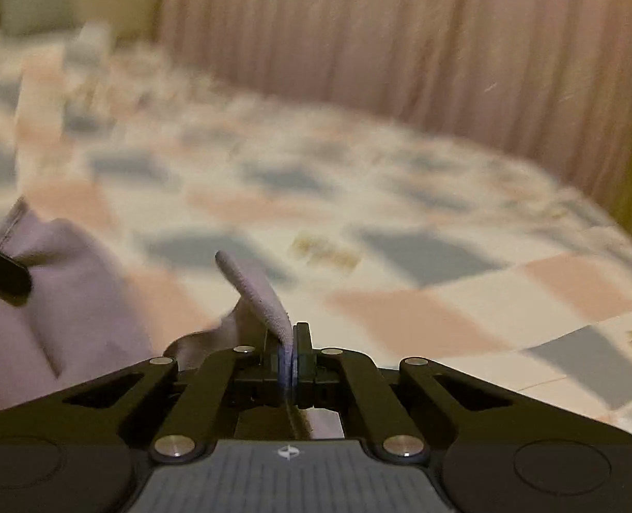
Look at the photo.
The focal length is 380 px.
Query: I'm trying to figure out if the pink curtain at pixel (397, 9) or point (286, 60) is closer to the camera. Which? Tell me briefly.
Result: The pink curtain at pixel (397, 9).
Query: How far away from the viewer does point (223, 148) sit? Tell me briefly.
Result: Maybe 0.76 m.
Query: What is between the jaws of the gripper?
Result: A fold of light purple fabric
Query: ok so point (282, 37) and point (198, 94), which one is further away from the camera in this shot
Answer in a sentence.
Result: I'd go with point (282, 37).
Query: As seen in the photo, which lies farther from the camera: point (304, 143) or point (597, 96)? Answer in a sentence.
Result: My answer is point (597, 96).
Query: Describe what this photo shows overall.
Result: A black and grey gripper is holding a piece of light purple fabric. Beyond it is a surface covered with a checked cloth in cream, peach and grey, like bedding. Pinkish fabric with vertical folds hangs in the background.
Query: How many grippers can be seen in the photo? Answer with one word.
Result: One
